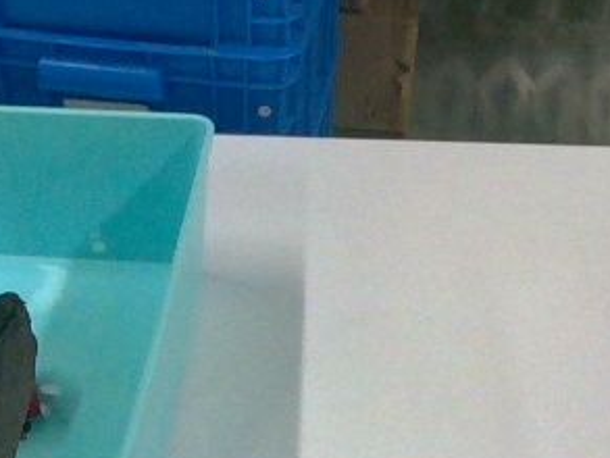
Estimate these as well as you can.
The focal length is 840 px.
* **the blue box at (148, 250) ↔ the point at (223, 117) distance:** 8.7 inches
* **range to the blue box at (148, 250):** 19.5 inches
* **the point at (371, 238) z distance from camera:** 21.2 inches
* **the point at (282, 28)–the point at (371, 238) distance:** 7.9 inches
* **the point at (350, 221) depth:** 21.7 inches
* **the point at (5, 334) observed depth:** 3.6 inches
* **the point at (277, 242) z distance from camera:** 20.8 inches
